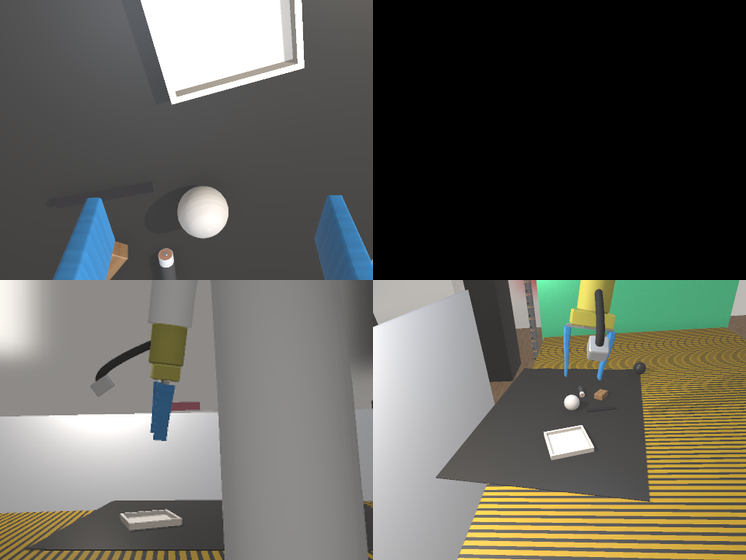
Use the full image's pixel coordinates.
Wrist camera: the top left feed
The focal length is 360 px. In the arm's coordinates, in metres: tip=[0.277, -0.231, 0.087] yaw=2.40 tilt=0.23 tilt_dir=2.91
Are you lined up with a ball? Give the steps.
Ball: at (203, 211)
Going straight down, the gripper lands at: (165, 45)
Error right in the image ≈ 0.014 m
Error up in the image ≈ -0.124 m
Image right, in the arm's axes = (cos(yaw), sin(yaw)) = (cos(2.40), sin(2.40)) = (-0.737, 0.675)
Image up, in the arm's axes = (-sin(yaw), cos(yaw)) = (-0.675, -0.737)
Move = error right × image right + error up × image up = 0.014 × (-0.737, 0.675) + (-0.124) × (-0.675, -0.737) = (0.073, 0.101) m
Target = tip + move = (0.277, -0.231) + (0.073, 0.101) = (0.350, -0.130) m
Length of the move = √(0.073² + 0.101²) = 0.125 m
Lined up (within 0.02 m)? 0.125 ≥ 0.02, so no
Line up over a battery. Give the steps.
Battery: at (167, 264)
Going straight down, the gripper lands at: (165, 45)
Error right in the image ≈ -0.018 m
Error up in the image ≈ -0.211 m
Image right, in the arm's axes = (cos(yaw), sin(yaw)) = (cos(2.40), sin(2.40)) = (-0.737, 0.675)
Image up, in the arm's axes = (-sin(yaw), cos(yaw)) = (-0.675, -0.737)
Move = error right × image right + error up × image up = -0.018 × (-0.737, 0.675) + (-0.211) × (-0.675, -0.737) = (0.156, 0.143) m
Target = tip + move = (0.277, -0.231) + (0.156, 0.143) = (0.433, -0.088) m
Length of the move = √(0.156² + 0.143²) = 0.212 m
Lined up before the move (within 0.02 m)? 0.212 ≥ 0.02, so no
